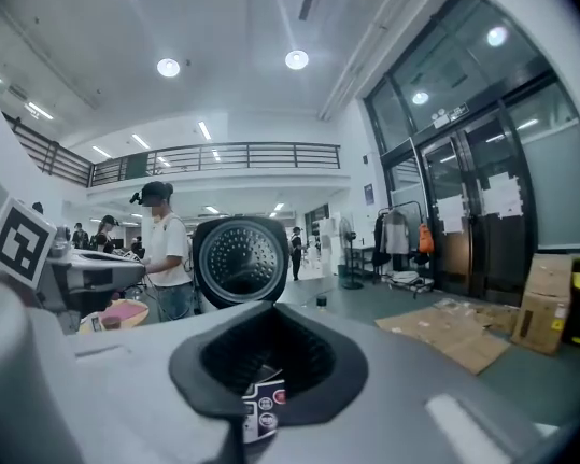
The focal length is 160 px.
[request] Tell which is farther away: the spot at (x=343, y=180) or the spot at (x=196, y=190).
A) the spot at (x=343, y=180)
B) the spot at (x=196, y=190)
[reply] A
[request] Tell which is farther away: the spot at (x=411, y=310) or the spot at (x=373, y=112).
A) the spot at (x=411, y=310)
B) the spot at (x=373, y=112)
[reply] B
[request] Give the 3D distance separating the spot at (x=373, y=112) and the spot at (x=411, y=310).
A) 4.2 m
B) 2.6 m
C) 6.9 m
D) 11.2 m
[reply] A
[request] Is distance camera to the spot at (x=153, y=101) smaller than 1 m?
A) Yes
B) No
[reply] B
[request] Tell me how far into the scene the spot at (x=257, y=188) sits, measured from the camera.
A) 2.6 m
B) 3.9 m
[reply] B
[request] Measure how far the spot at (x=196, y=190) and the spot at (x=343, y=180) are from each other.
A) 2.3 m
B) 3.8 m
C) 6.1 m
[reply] B
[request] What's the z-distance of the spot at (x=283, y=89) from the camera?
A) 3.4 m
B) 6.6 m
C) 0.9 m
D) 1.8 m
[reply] A
